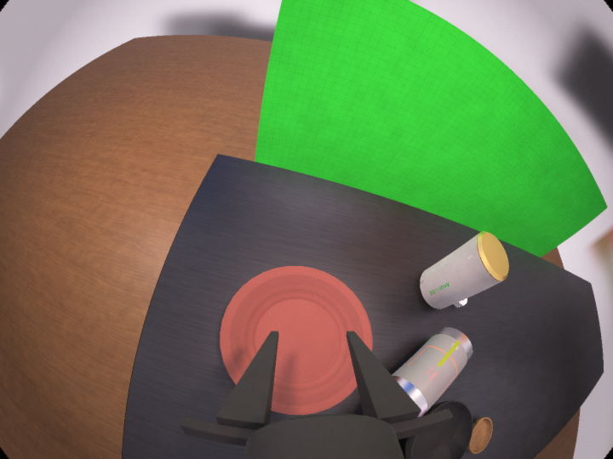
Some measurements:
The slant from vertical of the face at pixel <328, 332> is 90°.
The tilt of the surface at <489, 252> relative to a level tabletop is 0°.
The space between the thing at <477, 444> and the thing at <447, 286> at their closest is 20.3 centimetres.
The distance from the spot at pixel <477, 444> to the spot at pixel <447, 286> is 28.6 centimetres.
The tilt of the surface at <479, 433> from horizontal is 1°.
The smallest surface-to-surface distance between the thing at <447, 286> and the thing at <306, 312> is 10.5 centimetres.
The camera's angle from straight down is 34°.
